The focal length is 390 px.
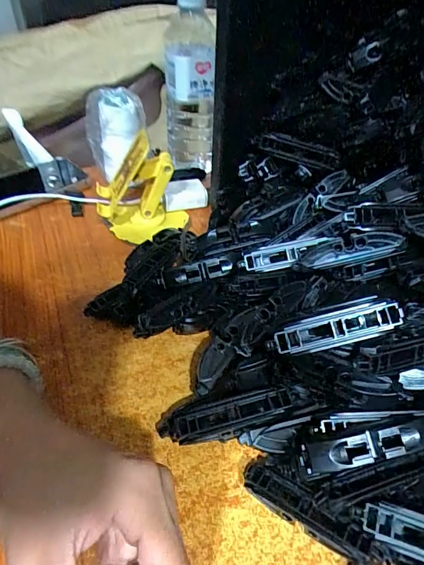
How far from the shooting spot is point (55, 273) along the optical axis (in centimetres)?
39.0

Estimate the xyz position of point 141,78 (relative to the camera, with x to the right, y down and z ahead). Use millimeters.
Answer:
(-133, -387, 729)

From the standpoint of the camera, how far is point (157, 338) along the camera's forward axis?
0.33 metres

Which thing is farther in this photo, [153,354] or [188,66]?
[188,66]

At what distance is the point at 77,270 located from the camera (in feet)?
1.29

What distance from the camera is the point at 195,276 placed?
340 millimetres

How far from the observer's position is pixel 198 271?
33.8 cm

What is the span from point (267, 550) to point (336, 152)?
32.6 centimetres

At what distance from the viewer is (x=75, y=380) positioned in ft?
0.98

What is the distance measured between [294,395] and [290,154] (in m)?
0.23

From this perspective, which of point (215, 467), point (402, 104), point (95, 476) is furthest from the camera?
point (402, 104)

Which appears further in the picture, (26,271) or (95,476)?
(26,271)

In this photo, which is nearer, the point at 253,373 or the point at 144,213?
the point at 253,373

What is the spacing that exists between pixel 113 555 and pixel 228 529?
0.259 ft

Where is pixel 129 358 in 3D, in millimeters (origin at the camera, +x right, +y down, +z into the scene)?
(-67, 62, 316)

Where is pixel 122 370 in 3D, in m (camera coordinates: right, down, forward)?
(-0.071, 0.070, 0.307)

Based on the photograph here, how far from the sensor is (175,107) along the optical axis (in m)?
0.51

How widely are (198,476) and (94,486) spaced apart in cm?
10.7

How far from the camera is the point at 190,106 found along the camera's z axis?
50.1 centimetres

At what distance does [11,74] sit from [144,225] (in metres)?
0.65

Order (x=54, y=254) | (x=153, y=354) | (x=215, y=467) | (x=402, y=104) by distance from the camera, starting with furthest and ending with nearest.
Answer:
(x=54, y=254) > (x=402, y=104) > (x=153, y=354) > (x=215, y=467)

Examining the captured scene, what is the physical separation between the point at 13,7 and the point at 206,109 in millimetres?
840

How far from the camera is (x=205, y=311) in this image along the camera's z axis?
337mm
